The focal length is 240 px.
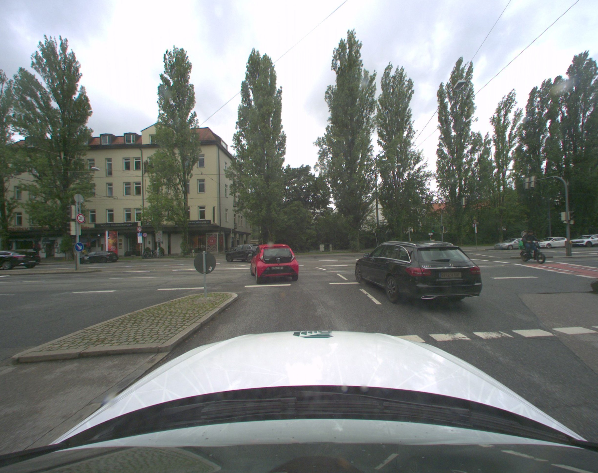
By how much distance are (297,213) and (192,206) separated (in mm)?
17084

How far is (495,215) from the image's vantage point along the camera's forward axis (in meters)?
38.2

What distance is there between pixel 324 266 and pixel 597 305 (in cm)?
1054

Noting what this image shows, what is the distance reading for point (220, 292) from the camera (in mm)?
7218

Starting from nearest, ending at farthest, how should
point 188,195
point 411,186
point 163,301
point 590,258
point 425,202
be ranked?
1. point 163,301
2. point 590,258
3. point 411,186
4. point 425,202
5. point 188,195

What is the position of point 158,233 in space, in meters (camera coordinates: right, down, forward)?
(-19.21, -0.42, 33.62)

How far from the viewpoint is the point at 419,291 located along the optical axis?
4.53 metres

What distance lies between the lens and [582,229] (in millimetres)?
37215

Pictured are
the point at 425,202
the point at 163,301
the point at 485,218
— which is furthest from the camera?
the point at 485,218

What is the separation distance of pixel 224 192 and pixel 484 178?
40592mm

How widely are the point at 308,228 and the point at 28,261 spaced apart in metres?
32.2

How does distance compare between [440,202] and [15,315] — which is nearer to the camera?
[15,315]

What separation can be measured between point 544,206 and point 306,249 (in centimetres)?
3938

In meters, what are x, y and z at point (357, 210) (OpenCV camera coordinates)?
(7.97, -3.41, 31.77)

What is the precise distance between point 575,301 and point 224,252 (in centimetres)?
3856

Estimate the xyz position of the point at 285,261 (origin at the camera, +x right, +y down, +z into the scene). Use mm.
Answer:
(-476, 912, 8806)

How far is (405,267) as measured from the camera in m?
4.75

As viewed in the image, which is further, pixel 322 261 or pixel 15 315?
pixel 322 261

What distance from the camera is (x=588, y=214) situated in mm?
37025

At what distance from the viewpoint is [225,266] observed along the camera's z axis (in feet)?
56.4

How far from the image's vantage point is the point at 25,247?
4202 cm

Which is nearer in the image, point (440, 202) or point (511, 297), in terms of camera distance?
point (511, 297)

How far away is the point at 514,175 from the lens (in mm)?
36227
